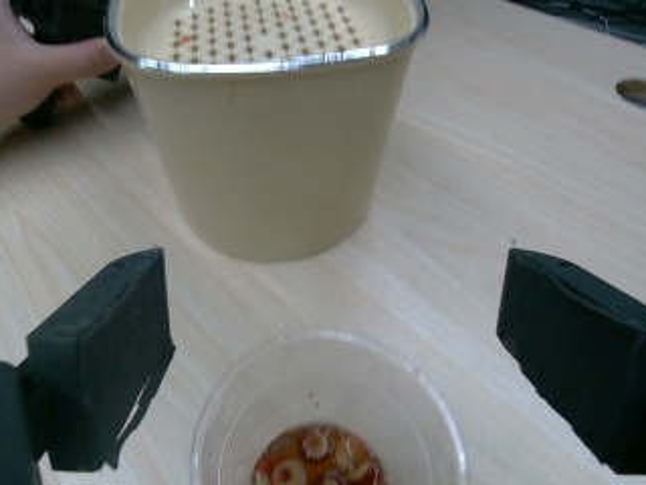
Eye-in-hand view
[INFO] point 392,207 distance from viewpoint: 29.9 cm
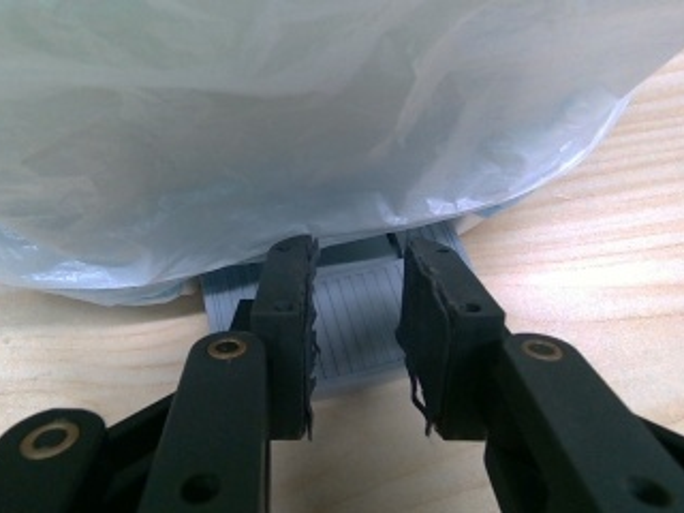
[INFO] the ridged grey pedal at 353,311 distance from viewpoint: 10.2 cm
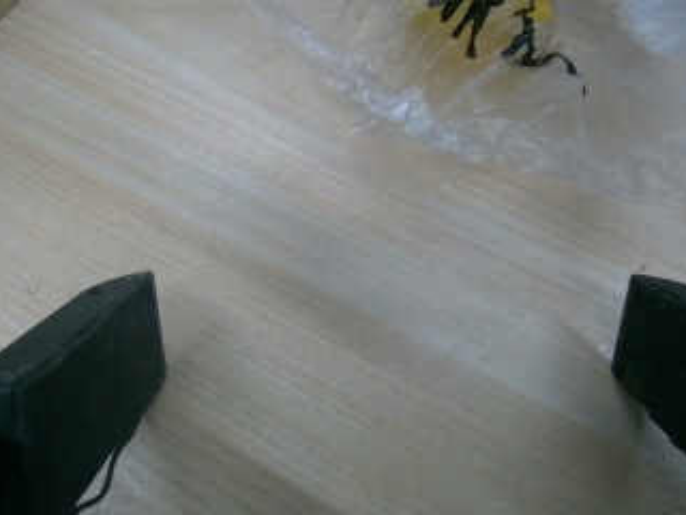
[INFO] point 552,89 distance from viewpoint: 13.0 cm
